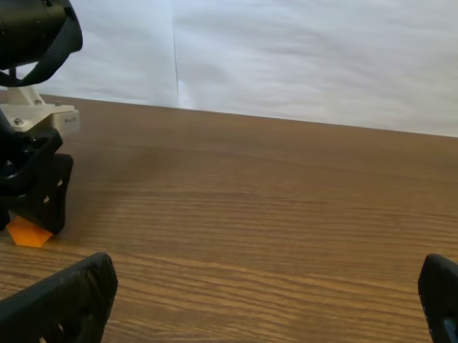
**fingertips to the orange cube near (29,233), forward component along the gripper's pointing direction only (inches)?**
approximately 6.5 in

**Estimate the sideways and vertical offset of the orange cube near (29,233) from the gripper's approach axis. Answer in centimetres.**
left: 24.0 cm; down: 12.4 cm

